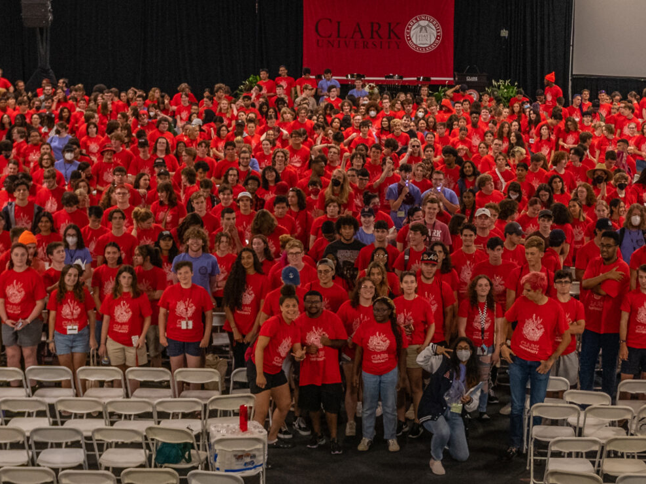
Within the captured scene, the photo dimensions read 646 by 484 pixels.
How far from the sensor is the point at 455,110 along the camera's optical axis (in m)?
19.7

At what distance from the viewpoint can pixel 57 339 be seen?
9.62m

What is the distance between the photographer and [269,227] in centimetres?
1044

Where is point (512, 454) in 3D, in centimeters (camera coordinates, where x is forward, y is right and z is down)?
(869, 139, 156)

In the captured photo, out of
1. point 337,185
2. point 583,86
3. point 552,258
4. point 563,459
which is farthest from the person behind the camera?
point 583,86

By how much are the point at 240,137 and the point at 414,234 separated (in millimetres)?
5769

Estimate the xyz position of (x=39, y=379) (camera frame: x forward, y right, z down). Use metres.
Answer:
(9.00, -2.09, 1.01)

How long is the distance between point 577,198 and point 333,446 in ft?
12.4

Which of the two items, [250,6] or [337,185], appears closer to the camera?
[337,185]

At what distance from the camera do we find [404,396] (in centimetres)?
931

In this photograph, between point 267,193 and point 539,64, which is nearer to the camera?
point 267,193

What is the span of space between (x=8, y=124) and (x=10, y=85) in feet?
17.8

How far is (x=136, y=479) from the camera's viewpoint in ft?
23.3

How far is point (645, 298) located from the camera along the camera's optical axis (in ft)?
29.1

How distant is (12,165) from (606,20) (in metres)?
17.5

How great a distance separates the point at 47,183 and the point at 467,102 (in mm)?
10144

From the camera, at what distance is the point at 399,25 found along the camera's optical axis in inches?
1121

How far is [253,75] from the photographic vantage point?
2860 centimetres

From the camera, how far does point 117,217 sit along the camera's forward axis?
1024 cm

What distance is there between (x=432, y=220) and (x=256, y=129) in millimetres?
7074

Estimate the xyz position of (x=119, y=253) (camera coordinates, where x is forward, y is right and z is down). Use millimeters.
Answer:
(9713, -1623, 94)

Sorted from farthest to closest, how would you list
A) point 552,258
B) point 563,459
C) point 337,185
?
point 337,185 > point 552,258 > point 563,459

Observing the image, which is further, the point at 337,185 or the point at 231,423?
the point at 337,185
